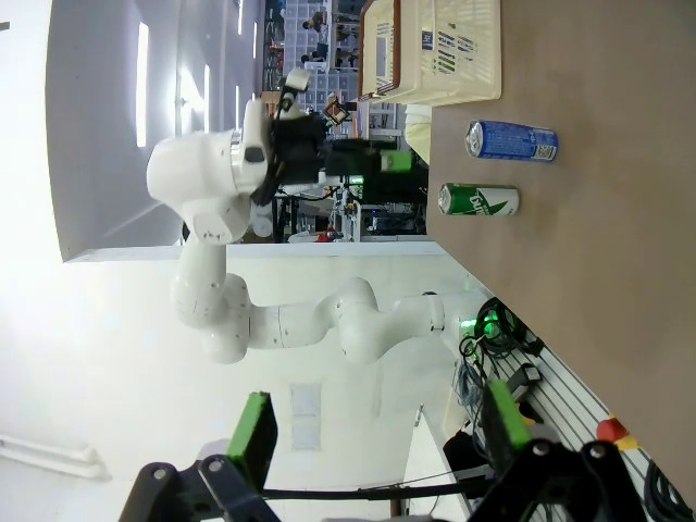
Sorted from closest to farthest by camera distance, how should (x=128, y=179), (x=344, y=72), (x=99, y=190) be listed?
1. (x=99, y=190)
2. (x=128, y=179)
3. (x=344, y=72)

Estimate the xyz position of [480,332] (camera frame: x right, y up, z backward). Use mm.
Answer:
(293, -144, -872)

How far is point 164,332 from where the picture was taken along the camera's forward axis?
186.3 centimetres

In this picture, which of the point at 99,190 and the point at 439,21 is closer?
the point at 439,21

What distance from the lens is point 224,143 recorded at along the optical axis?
0.451 m

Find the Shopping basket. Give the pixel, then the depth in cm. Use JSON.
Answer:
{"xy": [440, 49], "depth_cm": 56.5}

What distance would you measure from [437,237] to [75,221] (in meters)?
1.963

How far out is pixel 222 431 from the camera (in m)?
2.110

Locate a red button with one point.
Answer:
(611, 432)

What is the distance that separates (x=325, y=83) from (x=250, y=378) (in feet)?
15.352

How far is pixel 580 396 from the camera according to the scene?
0.580 meters

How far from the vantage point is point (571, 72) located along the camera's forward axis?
419mm

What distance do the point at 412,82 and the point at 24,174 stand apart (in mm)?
2036

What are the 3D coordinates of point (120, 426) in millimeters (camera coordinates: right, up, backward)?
(-1450, -977, -2020)

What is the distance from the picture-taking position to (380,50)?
0.816 metres

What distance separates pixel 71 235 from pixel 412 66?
2.034 m

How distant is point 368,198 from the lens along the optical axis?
2.807 metres

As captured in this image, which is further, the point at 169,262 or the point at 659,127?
the point at 169,262

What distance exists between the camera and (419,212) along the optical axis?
3368mm
